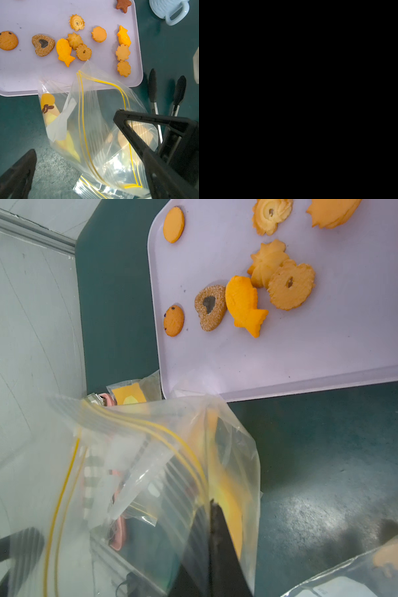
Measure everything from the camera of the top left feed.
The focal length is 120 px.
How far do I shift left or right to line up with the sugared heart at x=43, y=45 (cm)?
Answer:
Left 11.0 centimetres.
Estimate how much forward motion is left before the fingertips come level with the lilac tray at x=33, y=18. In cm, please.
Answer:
26.3 centimetres.
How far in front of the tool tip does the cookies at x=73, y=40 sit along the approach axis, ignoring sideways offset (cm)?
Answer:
25.3 centimetres.
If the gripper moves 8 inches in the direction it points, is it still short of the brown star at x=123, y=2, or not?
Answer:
Yes.
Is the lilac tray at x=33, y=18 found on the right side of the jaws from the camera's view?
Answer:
No.
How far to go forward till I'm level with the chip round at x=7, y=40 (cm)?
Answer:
21.7 centimetres.
